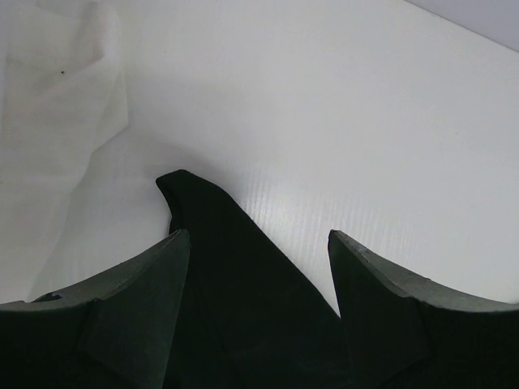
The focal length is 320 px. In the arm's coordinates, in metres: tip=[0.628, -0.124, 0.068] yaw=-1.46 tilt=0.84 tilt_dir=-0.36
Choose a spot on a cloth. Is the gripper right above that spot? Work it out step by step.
Cloth: at (66, 109)
Spot straight below the gripper: (230, 220)
Error right in the picture ~ -0.075 m
Error up in the picture ~ 0.057 m
Picture right, in the arm's axes = (cos(yaw), sin(yaw)) = (cos(-1.46), sin(-1.46)) = (0.111, -0.994)
Picture up, in the arm's axes = (-sin(yaw), cos(yaw)) = (0.994, 0.111)
Move = error right * picture right + error up * picture up = -0.075 * (0.111, -0.994) + 0.057 * (0.994, 0.111) = (0.048, 0.081) m
Goal = tip + move = (0.628, -0.124) + (0.048, 0.081) = (0.676, -0.043) m
Distance to move = sqrt(0.048**2 + 0.081**2) = 0.094 m
Lined up (within 0.02 m)? 0.094 >= 0.02, so no
